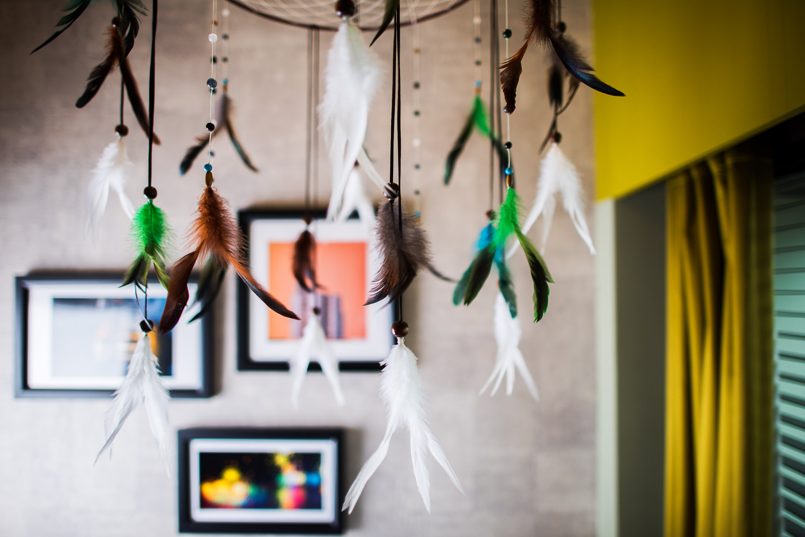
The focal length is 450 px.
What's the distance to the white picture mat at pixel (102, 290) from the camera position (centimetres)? 83.4
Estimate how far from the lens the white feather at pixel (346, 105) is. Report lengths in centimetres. 36.6
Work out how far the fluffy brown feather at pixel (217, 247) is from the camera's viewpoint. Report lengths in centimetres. 39.0
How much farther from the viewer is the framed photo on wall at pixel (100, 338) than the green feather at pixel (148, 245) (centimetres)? 42.7
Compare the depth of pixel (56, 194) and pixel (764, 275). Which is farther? pixel (56, 194)
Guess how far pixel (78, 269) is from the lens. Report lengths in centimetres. 84.5
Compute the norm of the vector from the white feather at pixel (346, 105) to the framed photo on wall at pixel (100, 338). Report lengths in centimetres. 74.8
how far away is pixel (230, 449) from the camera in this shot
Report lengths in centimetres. 82.2
